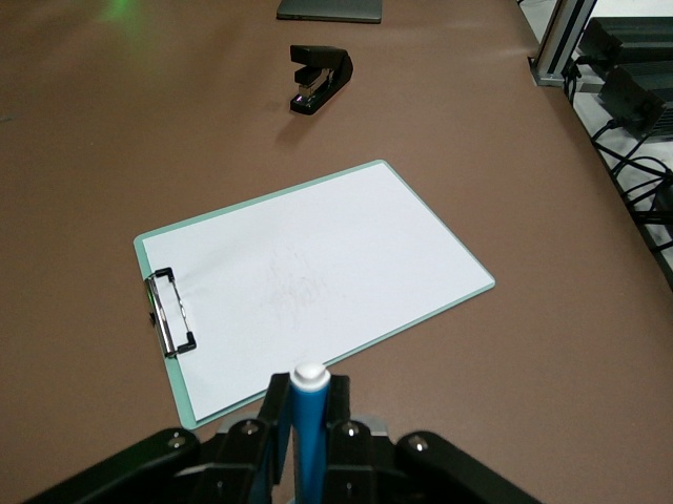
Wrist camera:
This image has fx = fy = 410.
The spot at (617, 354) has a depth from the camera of 35.7 cm.
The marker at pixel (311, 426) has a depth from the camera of 15.3 cm.
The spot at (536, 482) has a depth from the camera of 29.0 cm.
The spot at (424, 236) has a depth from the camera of 43.8 cm.
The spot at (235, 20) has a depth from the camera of 80.5 cm.
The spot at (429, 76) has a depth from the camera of 67.5 cm.
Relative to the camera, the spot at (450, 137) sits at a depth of 56.4 cm.
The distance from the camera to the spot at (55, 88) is 61.9 cm.
